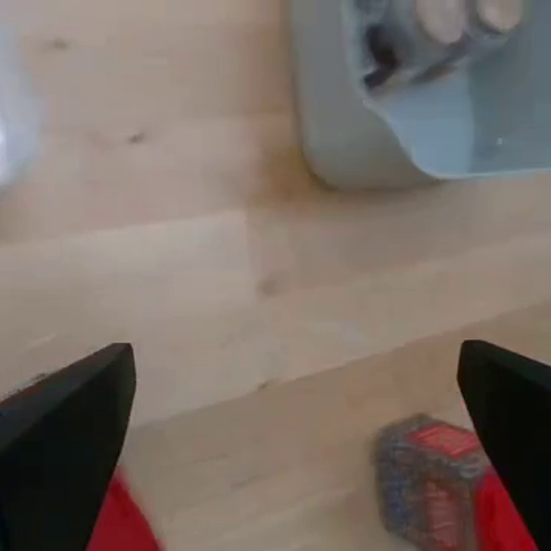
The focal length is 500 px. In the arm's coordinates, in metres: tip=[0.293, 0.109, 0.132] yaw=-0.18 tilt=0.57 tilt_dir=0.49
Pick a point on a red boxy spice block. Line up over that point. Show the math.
Red boxy spice block: at (446, 504)
Going straight down, the gripper lands at: (135, 319)
Gap right in the image ~ 0.134 m
Gap up in the image ~ -0.090 m
Image right, in the arm's axes = (cos(yaw), sin(yaw)) = (cos(-0.18), sin(-0.18)) = (0.984, -0.179)
Image up, in the arm's axes = (-sin(yaw), cos(yaw)) = (0.179, 0.984)
Move = gap right * image right + gap up * image up = 0.134 * (0.984, -0.179) + (-0.090) * (0.179, 0.984) = (0.116, -0.113) m
New position = tip + move = (0.293, 0.109) + (0.116, -0.113) = (0.409, -0.004) m
Length of the move = sqrt(0.116**2 + (-0.113)**2) = 0.162 m
Already lined up (within 0.02 m)? 0.162 >= 0.02, so no
